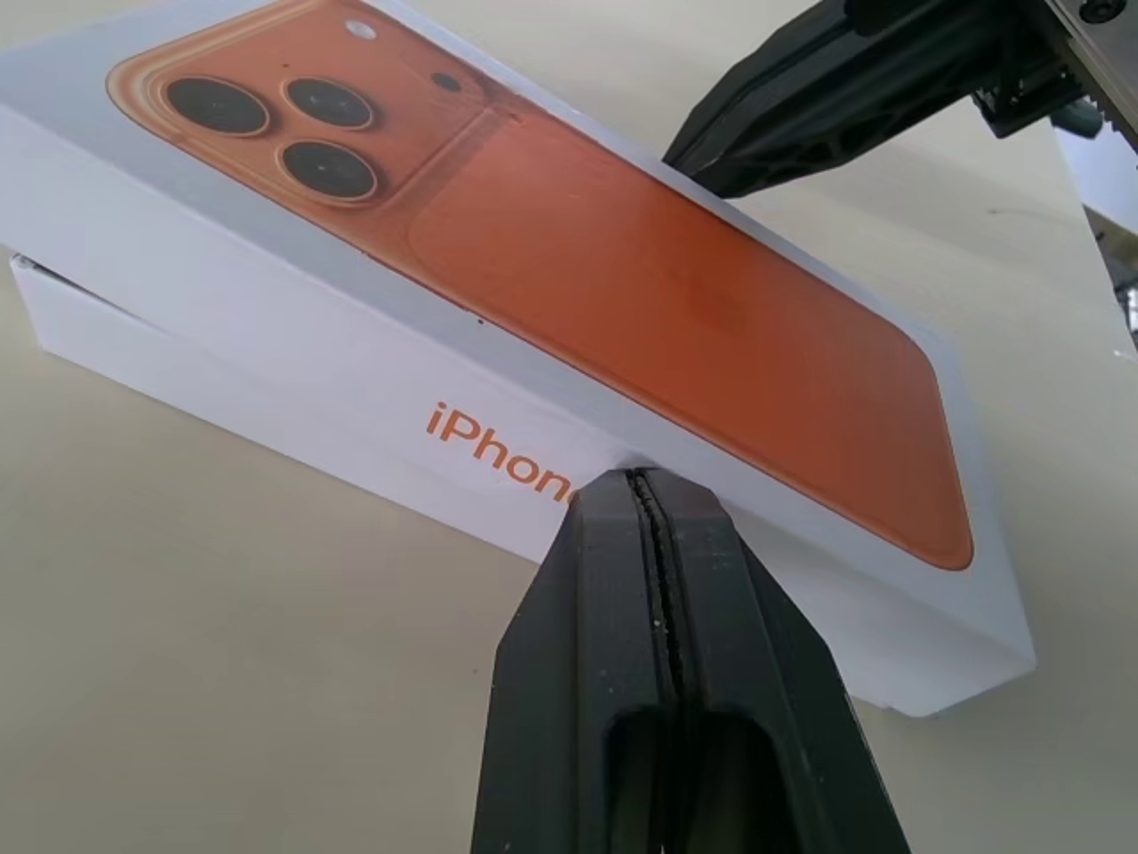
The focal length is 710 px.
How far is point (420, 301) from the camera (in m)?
0.10
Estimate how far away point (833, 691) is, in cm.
6.1
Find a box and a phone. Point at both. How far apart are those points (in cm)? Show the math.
Box: at (459, 301), depth ≈ 10.0 cm
Phone: at (317, 102), depth ≈ 11.8 cm
Difference across the image ≈ 4.6 cm
Depth difference = 11.8 - 10.0 = 1.8 cm
Straight-line distance = √(difference across the image² + depth difference²) = √(4.6² + 1.8²) = 4.9 cm
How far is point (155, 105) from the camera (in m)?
0.10
